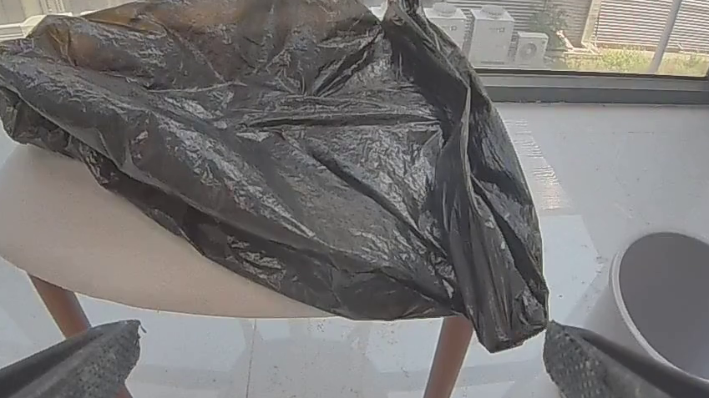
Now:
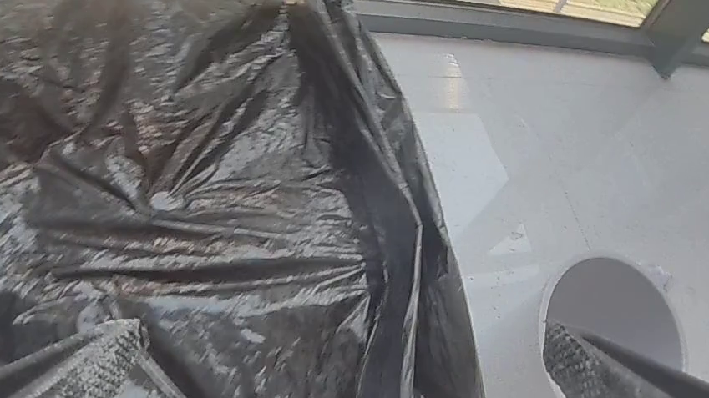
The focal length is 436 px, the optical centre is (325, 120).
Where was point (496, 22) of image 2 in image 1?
[564, 84]
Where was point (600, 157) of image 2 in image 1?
[679, 192]
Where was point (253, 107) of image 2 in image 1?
[364, 61]
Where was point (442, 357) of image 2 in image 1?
[492, 154]
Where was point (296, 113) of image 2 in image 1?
[390, 65]
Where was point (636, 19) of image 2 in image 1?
[699, 67]
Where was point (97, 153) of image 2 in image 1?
[271, 75]
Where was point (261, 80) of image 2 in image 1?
[367, 49]
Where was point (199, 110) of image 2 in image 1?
[331, 58]
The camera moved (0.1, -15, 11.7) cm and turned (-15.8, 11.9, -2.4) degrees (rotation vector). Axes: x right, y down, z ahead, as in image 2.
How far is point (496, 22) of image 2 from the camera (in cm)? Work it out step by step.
In image 1: (564, 84)
Lens distortion: too large to triangulate
Depth by eye ≈ 109.9 cm
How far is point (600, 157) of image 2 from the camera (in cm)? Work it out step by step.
In image 1: (679, 192)
Lens distortion: too large to triangulate
Depth by eye ≈ 95.0 cm
